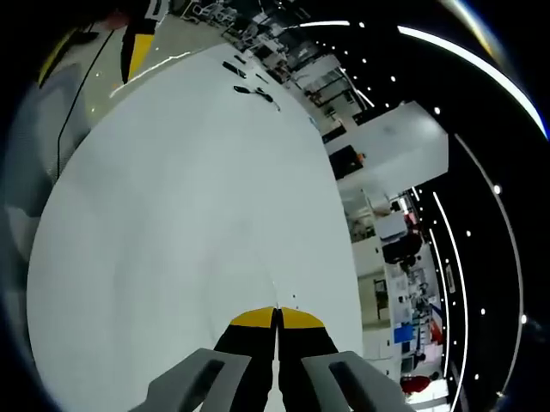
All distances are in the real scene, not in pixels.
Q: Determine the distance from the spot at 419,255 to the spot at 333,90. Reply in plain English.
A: The spot at 333,90 lies at a distance from the spot at 419,255 of about 6.60 m.
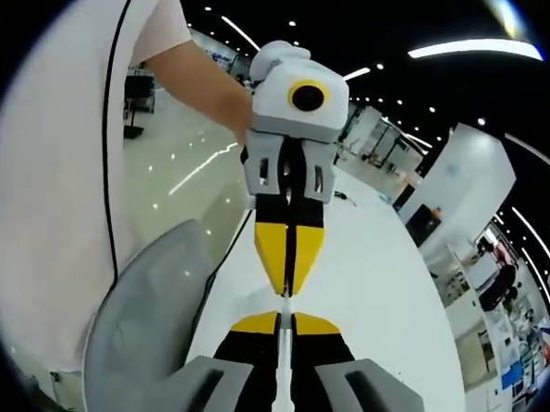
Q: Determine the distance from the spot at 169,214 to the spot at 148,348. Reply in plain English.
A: The spot at 148,348 lies at a distance from the spot at 169,214 of about 1.91 m.
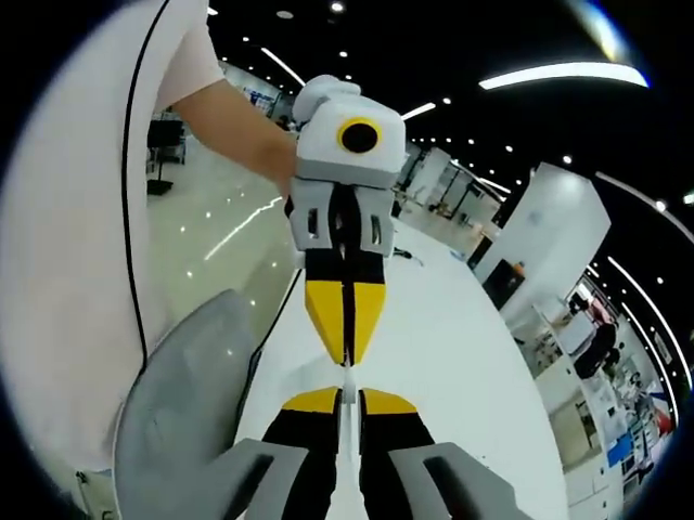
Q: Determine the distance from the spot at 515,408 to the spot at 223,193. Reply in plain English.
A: The spot at 223,193 lies at a distance from the spot at 515,408 of about 4.17 m.
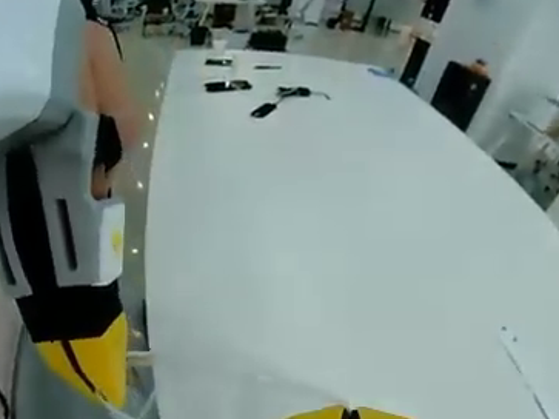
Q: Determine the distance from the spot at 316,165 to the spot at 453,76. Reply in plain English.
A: The spot at 453,76 lies at a distance from the spot at 316,165 of about 2.35 m.
